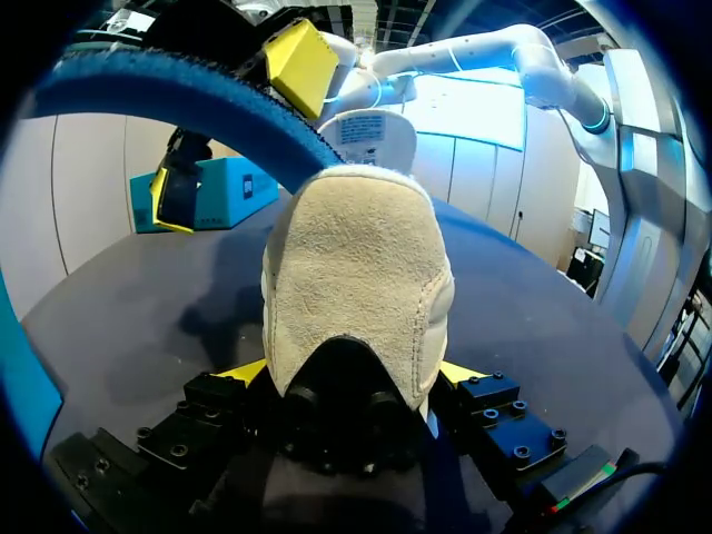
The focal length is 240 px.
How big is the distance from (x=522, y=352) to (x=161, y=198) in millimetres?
276

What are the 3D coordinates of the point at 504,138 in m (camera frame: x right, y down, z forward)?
(1.052, -0.937, 1.194)

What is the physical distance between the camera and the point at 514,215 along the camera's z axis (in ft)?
6.437

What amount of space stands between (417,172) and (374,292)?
229.0cm

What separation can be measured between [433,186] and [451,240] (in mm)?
1900

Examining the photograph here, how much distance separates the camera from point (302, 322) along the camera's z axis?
0.063 m

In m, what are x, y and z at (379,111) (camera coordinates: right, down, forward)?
(0.018, -0.108, 0.131)

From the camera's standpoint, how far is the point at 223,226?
403 mm

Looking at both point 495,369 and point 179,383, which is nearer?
point 179,383

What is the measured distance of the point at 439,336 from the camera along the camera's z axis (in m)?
0.070

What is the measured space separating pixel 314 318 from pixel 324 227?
24 millimetres

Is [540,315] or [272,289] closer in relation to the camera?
[272,289]

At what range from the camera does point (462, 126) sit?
130.9 centimetres

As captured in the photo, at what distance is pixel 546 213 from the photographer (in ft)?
5.918

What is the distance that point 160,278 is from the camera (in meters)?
0.225

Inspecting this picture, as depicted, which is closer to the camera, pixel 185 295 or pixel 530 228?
pixel 185 295

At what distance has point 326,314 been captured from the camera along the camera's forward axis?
6.2 centimetres

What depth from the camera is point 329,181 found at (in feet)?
0.199

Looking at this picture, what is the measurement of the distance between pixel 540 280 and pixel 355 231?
0.377 meters

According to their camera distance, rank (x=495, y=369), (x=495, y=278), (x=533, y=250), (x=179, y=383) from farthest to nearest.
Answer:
1. (x=533, y=250)
2. (x=495, y=278)
3. (x=495, y=369)
4. (x=179, y=383)

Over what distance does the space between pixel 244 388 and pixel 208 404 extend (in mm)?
14

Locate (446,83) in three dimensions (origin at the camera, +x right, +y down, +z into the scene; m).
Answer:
(0.678, -1.377, 1.203)

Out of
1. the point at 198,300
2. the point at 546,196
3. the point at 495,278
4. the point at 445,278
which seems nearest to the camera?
the point at 445,278
